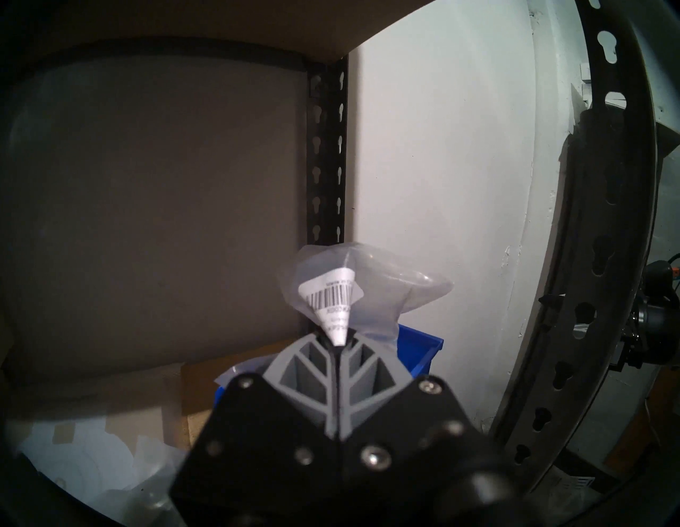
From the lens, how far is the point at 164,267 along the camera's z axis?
0.918 ft

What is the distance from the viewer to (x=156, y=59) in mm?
211

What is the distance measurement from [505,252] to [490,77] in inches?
17.39

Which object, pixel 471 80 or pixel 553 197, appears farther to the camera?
pixel 553 197

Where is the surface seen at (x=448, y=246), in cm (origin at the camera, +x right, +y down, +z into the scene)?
(23.5, -3.3, 54.2)

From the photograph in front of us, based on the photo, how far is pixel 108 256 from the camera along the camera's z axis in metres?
0.244

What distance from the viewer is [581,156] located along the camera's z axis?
1.758 ft

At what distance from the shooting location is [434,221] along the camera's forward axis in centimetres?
49.7

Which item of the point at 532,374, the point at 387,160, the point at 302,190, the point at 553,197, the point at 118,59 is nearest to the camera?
the point at 118,59

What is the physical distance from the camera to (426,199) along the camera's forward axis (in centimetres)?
47.2

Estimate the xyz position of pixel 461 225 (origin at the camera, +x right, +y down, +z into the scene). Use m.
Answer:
(0.269, -0.079, 0.548)

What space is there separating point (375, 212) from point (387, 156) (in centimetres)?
8.9

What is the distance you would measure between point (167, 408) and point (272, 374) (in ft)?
0.578

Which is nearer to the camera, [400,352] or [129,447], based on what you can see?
[129,447]

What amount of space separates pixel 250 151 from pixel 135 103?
13.1 centimetres

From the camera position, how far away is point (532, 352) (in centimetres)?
72.5

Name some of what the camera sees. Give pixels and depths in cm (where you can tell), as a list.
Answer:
- bin (419, 353)
- bag (364, 291): 12.7 cm

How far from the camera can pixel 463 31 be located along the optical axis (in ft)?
1.330
